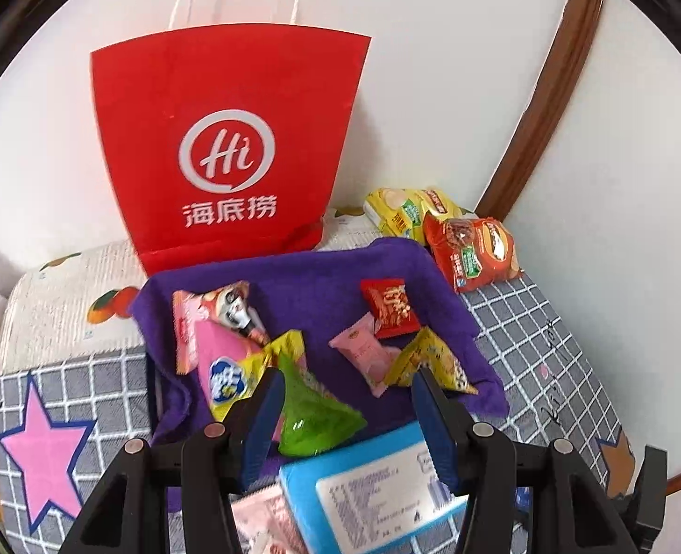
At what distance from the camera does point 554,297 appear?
20.7 in or so.
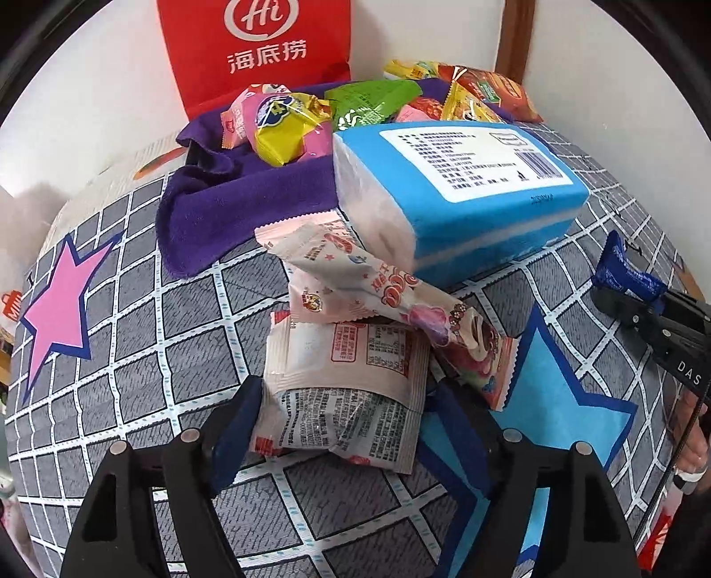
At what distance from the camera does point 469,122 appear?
5.5 in or so.
